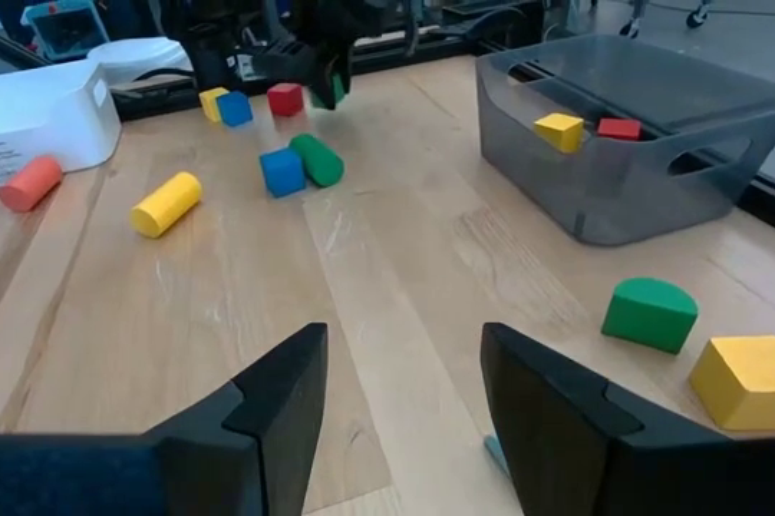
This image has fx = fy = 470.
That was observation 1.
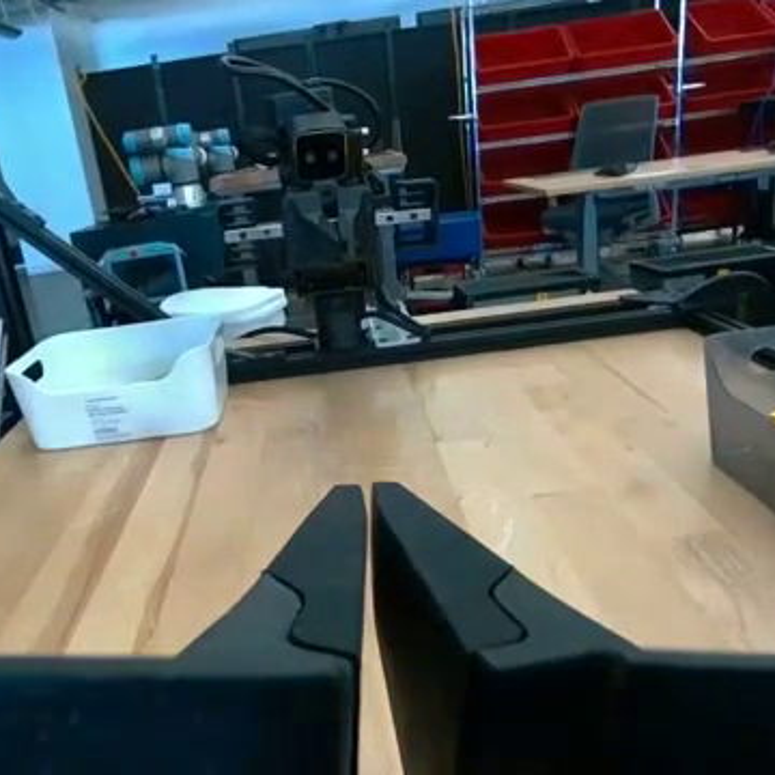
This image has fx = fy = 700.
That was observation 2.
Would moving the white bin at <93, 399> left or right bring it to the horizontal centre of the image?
Right
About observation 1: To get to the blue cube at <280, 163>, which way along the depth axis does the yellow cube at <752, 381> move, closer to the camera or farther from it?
Farther
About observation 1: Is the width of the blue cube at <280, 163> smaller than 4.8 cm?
Yes
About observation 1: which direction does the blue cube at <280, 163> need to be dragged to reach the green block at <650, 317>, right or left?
Right
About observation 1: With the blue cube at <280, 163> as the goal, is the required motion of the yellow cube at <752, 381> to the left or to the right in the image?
Left
